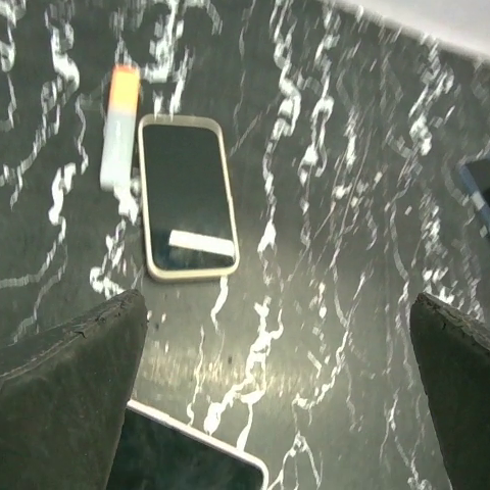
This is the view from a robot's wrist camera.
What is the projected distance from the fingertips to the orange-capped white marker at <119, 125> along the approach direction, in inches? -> approximately 9.5 inches
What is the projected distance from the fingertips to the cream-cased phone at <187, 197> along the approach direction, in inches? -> approximately 7.7 inches
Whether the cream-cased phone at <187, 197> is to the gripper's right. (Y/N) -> N
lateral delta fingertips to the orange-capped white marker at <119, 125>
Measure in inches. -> 5.5 inches to the left
